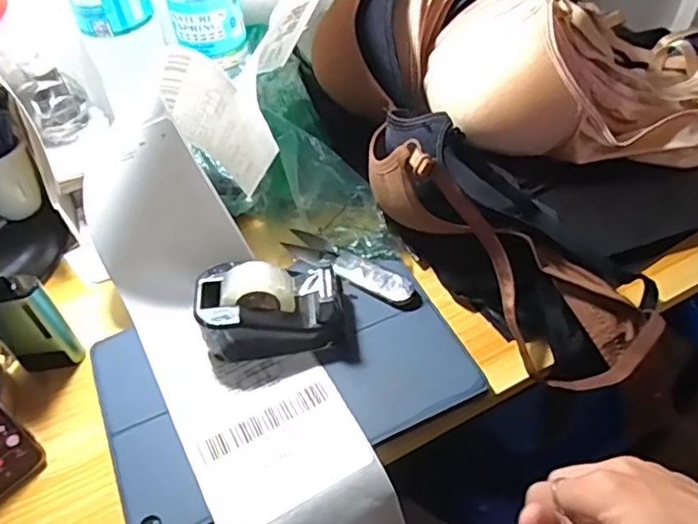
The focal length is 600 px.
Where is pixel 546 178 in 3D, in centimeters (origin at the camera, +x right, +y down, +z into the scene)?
(16.9, -7.1, 51.4)

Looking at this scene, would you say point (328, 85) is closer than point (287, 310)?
No

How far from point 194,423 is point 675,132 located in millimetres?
448

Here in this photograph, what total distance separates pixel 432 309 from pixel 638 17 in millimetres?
684

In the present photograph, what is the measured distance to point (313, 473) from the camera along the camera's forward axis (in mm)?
366

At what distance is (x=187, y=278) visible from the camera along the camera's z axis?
444mm

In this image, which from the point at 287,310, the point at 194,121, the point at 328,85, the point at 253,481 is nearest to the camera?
the point at 253,481

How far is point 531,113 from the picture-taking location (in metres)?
0.468

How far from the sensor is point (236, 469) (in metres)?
0.368

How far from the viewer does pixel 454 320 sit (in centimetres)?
45.3

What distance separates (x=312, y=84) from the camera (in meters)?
0.548

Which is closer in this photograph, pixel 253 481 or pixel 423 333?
pixel 253 481

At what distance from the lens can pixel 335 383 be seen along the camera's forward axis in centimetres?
40.1

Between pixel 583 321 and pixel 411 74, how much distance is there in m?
0.253

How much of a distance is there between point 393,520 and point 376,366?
0.319ft

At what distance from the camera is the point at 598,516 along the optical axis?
0.283 metres

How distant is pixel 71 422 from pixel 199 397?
0.311ft

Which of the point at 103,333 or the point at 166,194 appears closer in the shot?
the point at 166,194

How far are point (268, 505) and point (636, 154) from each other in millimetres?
408

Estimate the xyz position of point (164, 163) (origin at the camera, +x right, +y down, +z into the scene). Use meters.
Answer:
(-0.123, -0.065, 0.397)

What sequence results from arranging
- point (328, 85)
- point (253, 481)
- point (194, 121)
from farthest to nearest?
point (328, 85) → point (194, 121) → point (253, 481)

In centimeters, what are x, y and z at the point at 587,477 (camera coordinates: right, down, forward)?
(11.9, 10.7, 30.0)

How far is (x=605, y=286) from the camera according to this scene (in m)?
0.427
